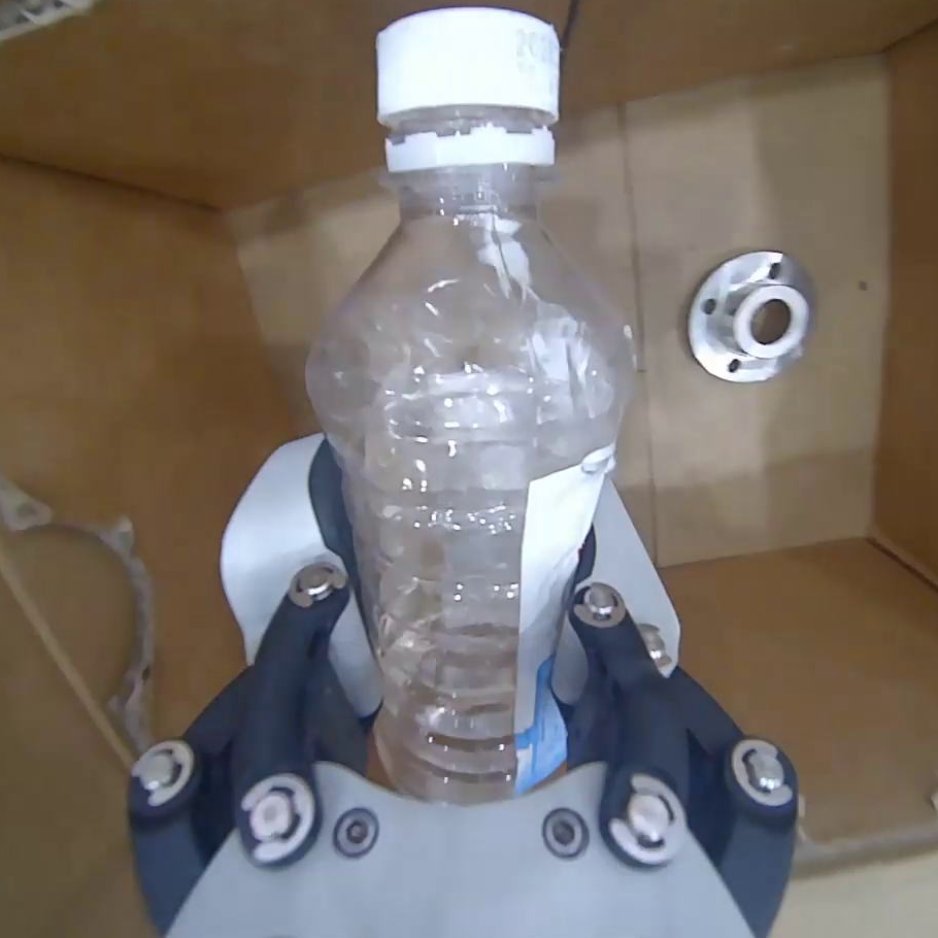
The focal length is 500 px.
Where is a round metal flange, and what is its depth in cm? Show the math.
Pixel: (748, 320)
Endpoints: (750, 252), (750, 381)
Size in pixels = 381 − 252 = 129 px
Actual size ≈ 5.5 cm
Distance from the camera = focal length × actual size ÷ size in pixels = 500 × 5.5 ÷ 129 = 21.3 cm
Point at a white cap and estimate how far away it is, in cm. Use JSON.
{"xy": [437, 59], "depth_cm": 7.3}
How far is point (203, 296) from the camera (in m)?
0.204
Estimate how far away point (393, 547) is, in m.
0.098
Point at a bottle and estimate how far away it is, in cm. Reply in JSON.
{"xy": [469, 379], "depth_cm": 8.2}
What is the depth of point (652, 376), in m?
0.235
